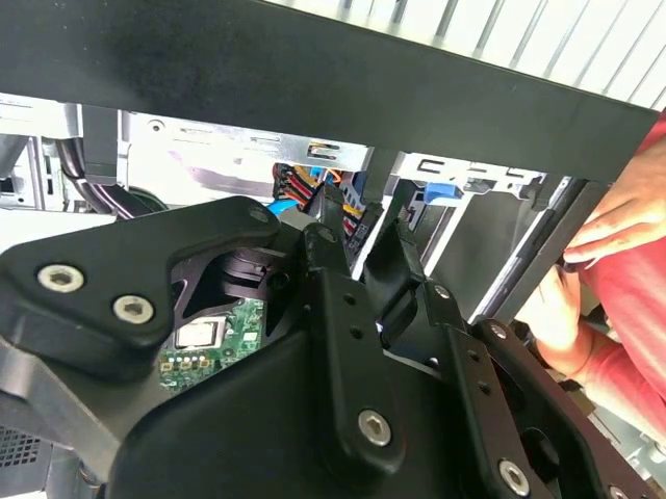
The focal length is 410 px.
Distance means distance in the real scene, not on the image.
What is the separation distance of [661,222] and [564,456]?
448mm

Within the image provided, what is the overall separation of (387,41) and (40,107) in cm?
10.1

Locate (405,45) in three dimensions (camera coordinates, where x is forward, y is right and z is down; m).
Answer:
(0.128, 0.023, -0.063)

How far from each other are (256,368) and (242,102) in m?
0.08

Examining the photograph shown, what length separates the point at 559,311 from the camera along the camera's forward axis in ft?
1.69

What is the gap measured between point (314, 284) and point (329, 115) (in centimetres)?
6.4

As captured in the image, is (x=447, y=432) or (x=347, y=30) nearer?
(x=447, y=432)

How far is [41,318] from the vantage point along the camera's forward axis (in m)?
0.06

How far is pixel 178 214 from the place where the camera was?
0.323 feet

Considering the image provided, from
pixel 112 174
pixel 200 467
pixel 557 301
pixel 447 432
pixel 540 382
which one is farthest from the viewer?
pixel 557 301

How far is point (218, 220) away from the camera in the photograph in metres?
0.10

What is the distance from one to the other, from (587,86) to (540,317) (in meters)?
0.29

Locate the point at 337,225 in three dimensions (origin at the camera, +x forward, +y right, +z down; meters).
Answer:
(0.134, 0.002, -0.007)

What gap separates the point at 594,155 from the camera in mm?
184

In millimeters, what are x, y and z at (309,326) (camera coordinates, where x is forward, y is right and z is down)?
(91, -5, 18)

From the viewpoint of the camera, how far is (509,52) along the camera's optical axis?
33.6cm

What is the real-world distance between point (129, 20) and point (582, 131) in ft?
0.57

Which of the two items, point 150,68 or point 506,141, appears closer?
point 150,68

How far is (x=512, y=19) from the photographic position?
31.9cm

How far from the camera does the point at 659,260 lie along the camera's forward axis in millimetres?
547

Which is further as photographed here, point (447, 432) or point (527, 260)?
point (527, 260)

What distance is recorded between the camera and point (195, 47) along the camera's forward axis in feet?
0.36

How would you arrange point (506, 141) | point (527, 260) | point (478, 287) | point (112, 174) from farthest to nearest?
point (478, 287) > point (527, 260) > point (506, 141) > point (112, 174)
